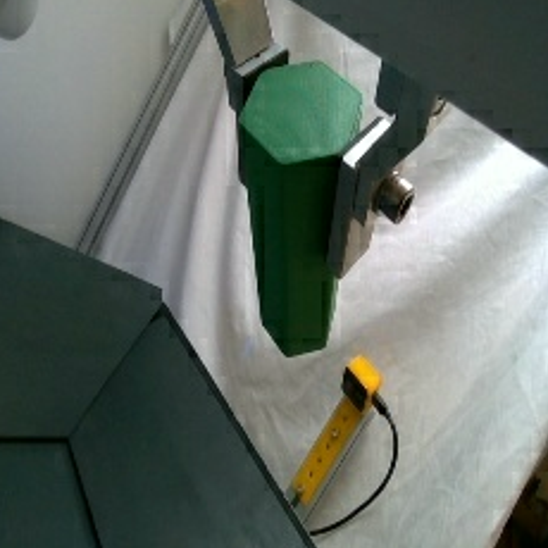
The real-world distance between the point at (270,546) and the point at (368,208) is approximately 42.8 centimetres.
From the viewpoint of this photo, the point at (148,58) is 92.6 centimetres away.
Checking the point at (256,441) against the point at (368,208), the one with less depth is the point at (368,208).
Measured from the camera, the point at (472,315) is 49.9 centimetres away.
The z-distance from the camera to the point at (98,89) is 86.9 centimetres.
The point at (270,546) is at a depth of 44.7 centimetres.
